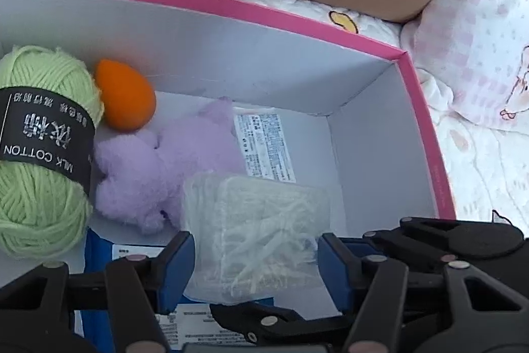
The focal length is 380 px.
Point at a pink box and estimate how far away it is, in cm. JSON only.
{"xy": [345, 94], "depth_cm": 31.3}
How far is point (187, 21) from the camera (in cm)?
21.7
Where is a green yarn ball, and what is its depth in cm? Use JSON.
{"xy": [32, 211], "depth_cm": 15.7}
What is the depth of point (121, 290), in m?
0.083
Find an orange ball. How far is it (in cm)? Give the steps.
Pixel: (128, 94)
Opposite edges: (118, 61), (136, 130)
Apparent size = √((136 - 118)² + (130 - 61)²) = 71 px
Real size ≈ 4.7 cm
Depth = focal length · real size / apparent size = 380 · 4.7 / 71 = 25.2 cm
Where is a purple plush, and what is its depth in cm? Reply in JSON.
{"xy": [148, 168], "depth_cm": 22.5}
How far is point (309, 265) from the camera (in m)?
0.155
